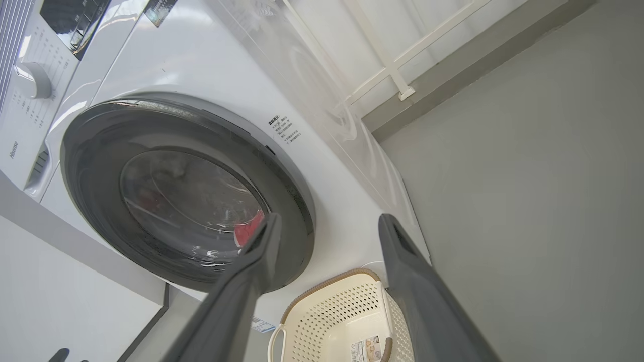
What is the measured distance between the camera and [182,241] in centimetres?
60.6

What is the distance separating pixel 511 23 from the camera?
103.0 cm

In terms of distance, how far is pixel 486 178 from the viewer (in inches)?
27.22

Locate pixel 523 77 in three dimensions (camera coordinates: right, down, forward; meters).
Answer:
(0.733, -0.453, 0.863)

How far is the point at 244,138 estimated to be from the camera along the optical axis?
353 millimetres

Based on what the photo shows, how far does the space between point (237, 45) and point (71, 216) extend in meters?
0.570

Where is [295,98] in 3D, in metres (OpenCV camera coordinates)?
(-0.042, -0.163, 0.387)

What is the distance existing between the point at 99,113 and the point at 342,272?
0.543 m

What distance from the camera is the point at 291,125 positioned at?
38.6cm

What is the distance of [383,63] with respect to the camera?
117.3cm

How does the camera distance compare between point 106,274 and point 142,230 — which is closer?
point 142,230

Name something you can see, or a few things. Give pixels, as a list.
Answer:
- round dial (34, 80)

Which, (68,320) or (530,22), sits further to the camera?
(68,320)

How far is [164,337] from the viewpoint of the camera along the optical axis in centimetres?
143.3

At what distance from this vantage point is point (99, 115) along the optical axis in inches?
13.67

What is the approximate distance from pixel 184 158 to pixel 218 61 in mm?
228

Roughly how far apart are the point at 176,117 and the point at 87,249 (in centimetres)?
186.0

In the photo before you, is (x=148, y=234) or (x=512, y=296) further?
(x=148, y=234)
